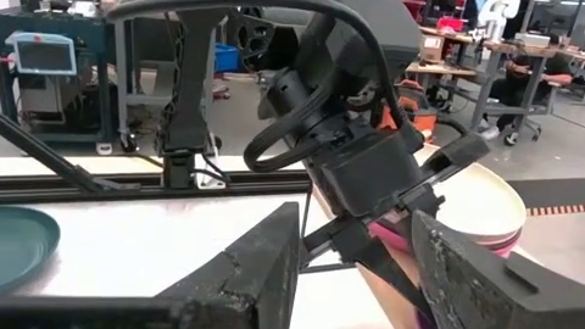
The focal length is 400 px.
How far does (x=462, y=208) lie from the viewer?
40.4 centimetres

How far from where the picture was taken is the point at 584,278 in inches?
76.05

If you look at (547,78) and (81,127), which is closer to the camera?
(81,127)

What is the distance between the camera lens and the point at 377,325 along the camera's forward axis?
50.5 centimetres

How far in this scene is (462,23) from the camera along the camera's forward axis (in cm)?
350.6

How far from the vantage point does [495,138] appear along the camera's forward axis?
362.6 cm

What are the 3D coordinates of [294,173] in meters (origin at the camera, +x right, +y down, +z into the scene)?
(0.005, 0.018, 0.829)

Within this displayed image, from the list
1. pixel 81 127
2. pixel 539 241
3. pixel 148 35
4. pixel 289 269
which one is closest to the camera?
pixel 289 269

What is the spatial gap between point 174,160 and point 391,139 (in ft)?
1.722

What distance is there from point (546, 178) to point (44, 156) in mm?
3362

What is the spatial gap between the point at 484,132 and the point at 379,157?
3757 mm

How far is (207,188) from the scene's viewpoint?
0.735 m

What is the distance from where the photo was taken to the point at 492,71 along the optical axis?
10.389 ft

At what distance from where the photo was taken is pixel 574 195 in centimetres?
278.6

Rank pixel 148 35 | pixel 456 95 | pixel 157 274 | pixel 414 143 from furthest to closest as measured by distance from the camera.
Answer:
pixel 456 95 > pixel 148 35 > pixel 157 274 > pixel 414 143

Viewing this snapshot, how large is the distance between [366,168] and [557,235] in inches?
100.50

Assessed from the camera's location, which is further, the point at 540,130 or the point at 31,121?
the point at 540,130

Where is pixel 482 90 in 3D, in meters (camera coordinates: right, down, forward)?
(1.612, -0.627, 3.251)

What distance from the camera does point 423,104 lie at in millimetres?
2939

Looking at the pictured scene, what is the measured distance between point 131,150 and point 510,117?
321.2 centimetres

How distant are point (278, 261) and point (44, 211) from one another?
683 millimetres

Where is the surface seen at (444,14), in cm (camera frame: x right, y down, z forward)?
(148.5, -147.4, 372.7)

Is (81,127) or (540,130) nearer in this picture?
(81,127)
